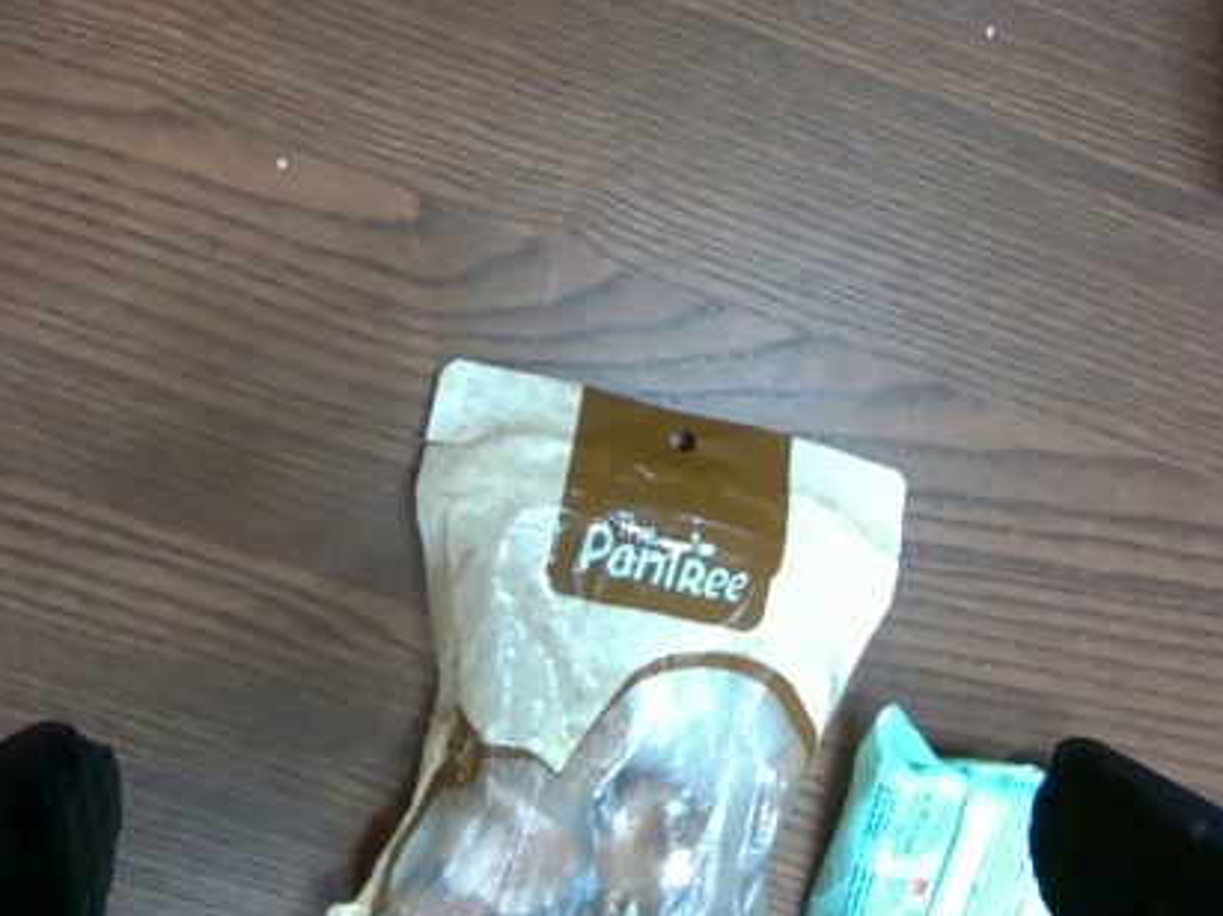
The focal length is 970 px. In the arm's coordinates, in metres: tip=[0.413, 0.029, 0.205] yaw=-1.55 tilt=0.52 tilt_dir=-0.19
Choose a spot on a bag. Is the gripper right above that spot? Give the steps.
Bag: pixel (650, 643)
Going straight down, the gripper lands at: (484, 588)
Offset right in the image ≈ 0.049 m
Offset up in the image ≈ -0.016 m
Image right, in the arm's axes = (cos(yaw), sin(yaw)) = (cos(-1.55), sin(-1.55)) = (0.021, -1.000)
Image up, in the arm's axes = (-sin(yaw), cos(yaw)) = (1.000, 0.021)
Move = offset right · image right + offset up · image up = 0.049 · (0.021, -1.000) + (-0.016) · (1.000, 0.021) = (-0.015, -0.049) m
New position = tip + move = (0.413, 0.029) + (-0.015, -0.049) = (0.398, -0.020) m
Length of the move = √((-0.015)² + (-0.049)²) = 0.051 m
Lined up (within 0.02 m)? 0.051 ≥ 0.02, so no
